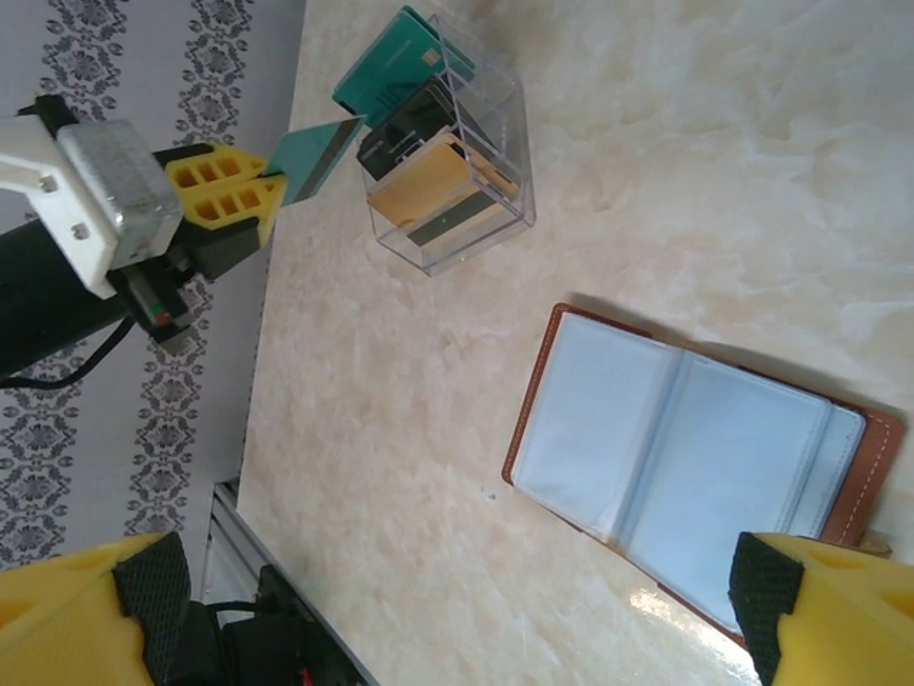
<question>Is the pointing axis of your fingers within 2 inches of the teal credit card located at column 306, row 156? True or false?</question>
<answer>false</answer>
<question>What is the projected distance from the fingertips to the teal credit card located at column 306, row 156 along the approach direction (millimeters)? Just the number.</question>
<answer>251</answer>
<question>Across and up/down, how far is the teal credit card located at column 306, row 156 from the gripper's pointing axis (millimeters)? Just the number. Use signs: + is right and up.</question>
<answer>(-82, 34)</answer>
